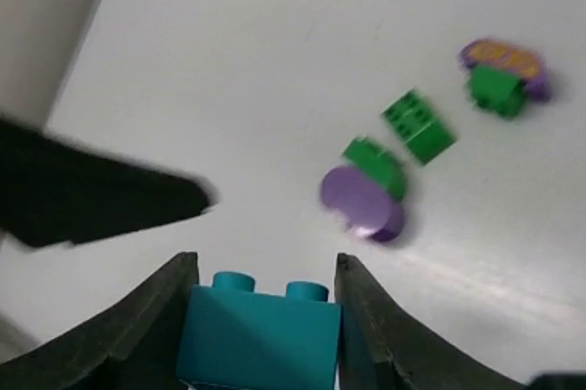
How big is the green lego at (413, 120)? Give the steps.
Actual size ≈ 4.8 cm
Opposite edges: (398, 101), (438, 152)
Size in the image = √((438 - 398)² + (152 - 101)²) = 65 px
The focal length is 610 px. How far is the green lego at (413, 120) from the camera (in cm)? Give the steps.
Distance from the camera = focal length · actual size / size in the image = 610 · 4.8 / 65 = 45.0 cm
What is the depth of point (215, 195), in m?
0.550
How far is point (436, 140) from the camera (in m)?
0.443
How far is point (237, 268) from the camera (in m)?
0.518
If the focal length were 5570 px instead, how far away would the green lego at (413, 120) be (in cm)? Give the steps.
Distance from the camera = focal length · actual size / size in the image = 5570 · 4.8 / 65 = 411.3 cm
